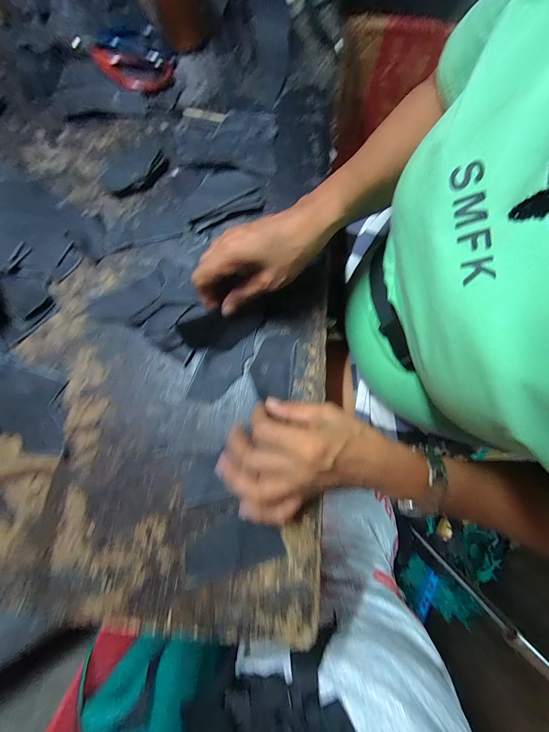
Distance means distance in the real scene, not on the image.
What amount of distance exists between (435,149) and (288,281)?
0.422 ft

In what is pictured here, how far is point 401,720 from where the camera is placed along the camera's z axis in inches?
10.25

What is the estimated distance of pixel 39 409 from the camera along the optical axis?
26.8cm

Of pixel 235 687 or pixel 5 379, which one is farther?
pixel 235 687

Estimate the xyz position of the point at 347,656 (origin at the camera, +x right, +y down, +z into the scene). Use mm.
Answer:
(85, 338, 299)

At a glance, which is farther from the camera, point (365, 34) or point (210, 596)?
point (365, 34)

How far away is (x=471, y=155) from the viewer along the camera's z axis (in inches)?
5.83

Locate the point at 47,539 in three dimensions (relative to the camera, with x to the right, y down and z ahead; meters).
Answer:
(-0.217, 0.166, 0.245)

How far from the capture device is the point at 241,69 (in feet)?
1.248

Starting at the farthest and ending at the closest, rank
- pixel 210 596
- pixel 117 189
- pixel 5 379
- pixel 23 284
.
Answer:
pixel 117 189
pixel 23 284
pixel 5 379
pixel 210 596

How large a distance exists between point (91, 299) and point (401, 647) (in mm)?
582

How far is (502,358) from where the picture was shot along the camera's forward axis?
0.144m

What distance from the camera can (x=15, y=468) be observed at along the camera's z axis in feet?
0.855

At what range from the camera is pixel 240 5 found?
0.380m

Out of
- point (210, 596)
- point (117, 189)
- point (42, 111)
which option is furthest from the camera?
point (42, 111)

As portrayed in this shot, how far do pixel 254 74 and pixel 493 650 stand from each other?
1.346m

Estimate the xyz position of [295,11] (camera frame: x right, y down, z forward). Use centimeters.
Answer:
(3.1, -52.4, 38.1)

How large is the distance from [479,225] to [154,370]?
0.294 metres

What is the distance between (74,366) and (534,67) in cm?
41.1

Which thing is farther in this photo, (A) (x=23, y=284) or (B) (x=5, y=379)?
(A) (x=23, y=284)

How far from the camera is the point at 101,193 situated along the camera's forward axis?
33.3 cm

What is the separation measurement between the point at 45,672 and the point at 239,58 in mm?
914

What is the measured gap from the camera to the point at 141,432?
266 millimetres
